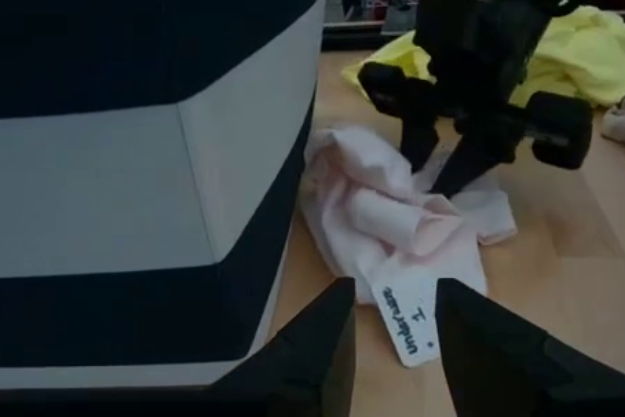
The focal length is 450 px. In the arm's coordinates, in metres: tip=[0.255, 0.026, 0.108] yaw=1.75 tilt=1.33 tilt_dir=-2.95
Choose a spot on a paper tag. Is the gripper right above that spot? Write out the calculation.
Paper tag: pixel (409, 319)
Spot straight below the gripper: below the image
Error right in the image ≈ 0.013 m
Error up in the image ≈ 0.100 m
Image right, in the arm's axes = (cos(yaw), sin(yaw)) = (cos(1.75), sin(1.75)) = (-0.178, 0.984)
Image up, in the arm's axes = (-sin(yaw), cos(yaw)) = (-0.984, -0.178)
Move = error right × image right + error up × image up = 0.013 × (-0.178, 0.984) + 0.100 × (-0.984, -0.178) = (-0.101, -0.005) m
Goal = tip + move = (0.255, 0.026) + (-0.101, -0.005) = (0.154, 0.021) m
Length of the move = √((-0.101)² + (-0.005)²) = 0.101 m
Lined up (within 0.02 m)? 0.101 ≥ 0.02, so no
